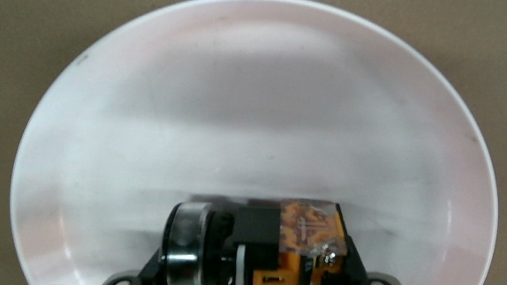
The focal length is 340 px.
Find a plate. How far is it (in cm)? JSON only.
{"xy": [238, 98], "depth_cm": 13.2}
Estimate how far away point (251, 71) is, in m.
0.13
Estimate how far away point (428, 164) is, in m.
0.14
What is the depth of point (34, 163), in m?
0.12
